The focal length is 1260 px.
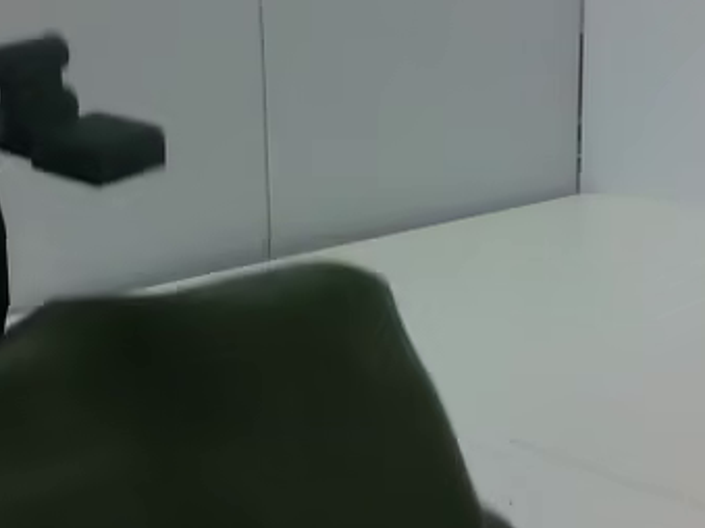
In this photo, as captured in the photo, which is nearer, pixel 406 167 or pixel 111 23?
pixel 111 23

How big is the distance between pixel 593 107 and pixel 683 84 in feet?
0.363

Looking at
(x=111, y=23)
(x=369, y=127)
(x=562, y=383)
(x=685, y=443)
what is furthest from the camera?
(x=369, y=127)

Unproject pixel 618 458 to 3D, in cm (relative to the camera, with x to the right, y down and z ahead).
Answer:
(12.7, 9.3, 62.6)

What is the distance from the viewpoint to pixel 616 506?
57.0 cm

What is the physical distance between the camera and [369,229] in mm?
1187

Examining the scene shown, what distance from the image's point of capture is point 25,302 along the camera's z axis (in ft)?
3.099

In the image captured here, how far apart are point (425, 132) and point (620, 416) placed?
1.876 ft

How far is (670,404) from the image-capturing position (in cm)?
70.5

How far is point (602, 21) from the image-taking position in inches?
51.30

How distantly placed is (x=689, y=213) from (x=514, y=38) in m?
0.239

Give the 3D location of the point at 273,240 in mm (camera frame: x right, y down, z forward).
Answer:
(-70, -21, 1109)

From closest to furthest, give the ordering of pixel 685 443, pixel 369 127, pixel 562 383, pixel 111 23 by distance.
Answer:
pixel 685 443 → pixel 562 383 → pixel 111 23 → pixel 369 127

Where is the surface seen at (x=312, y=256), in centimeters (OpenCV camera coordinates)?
(-3.5, -0.6, 111.0)

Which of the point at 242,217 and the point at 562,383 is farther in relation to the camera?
the point at 242,217

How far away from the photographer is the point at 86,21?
94.5 cm

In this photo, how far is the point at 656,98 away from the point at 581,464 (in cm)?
72.6

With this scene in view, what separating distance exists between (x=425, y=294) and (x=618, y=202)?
415mm

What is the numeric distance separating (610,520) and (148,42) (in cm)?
58.3

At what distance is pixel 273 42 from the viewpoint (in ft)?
3.519

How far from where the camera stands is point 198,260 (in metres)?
1.057

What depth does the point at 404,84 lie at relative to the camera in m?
1.184
